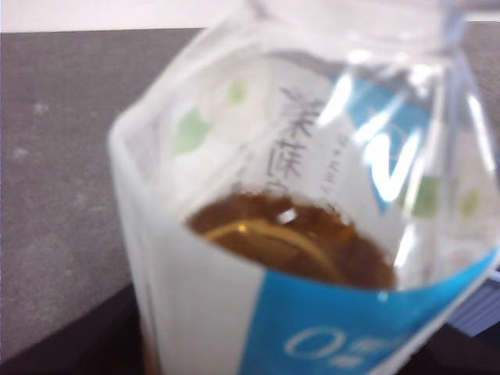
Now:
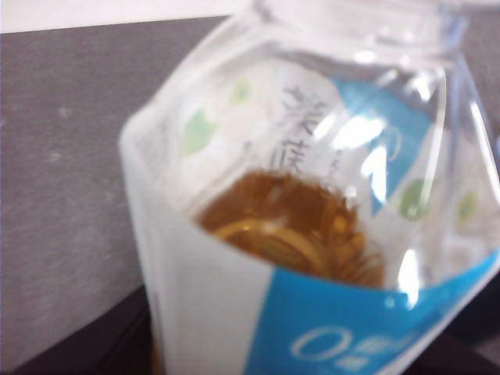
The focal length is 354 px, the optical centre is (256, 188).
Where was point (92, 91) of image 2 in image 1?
[76, 88]
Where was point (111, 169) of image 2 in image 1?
[87, 168]
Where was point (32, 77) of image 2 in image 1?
[9, 74]
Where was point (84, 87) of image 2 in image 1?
[67, 84]
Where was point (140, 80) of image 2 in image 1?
[131, 81]
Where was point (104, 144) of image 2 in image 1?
[82, 141]
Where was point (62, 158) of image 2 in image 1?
[29, 155]
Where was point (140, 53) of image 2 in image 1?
[134, 56]
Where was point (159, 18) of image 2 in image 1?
[157, 25]
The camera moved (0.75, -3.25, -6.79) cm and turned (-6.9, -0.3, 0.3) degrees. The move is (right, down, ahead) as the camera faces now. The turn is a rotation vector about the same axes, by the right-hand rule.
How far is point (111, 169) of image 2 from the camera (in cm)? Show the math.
Match in image 1: (87, 168)
Lens distortion: small
Without the rotation = (87, 168) rotated by (6.9, 0.3, -0.3) degrees = (87, 126)
Parallax in y = 126 - 169 = -43 px
Pixels from centre = 126 - 188 = -62 px
Depth = (focal length × move down - pixels from centre × move ahead) / parallax = (354 × (-3.25) - (-62) × (-6.79)) / (-43) = (-1150.5 - 420.98) / (-43) = -1571.48 / (-43) = 36.5 cm
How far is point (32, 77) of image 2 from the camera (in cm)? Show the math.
Match in image 1: (9, 74)
Lens distortion: small
Without the rotation = (9, 74) rotated by (6.9, 0.3, -0.3) degrees = (-1, 27)
Parallax in y = 27 - 77 = -50 px
Pixels from centre = 27 - 188 = -161 px
Depth = (focal length × move down - pixels from centre × move ahead) / parallax = (354 × (-3.25) - (-161) × (-6.79)) / (-50) = (-1150.5 - 1093.19) / (-50) = -2243.69 / (-50) = 44.9 cm
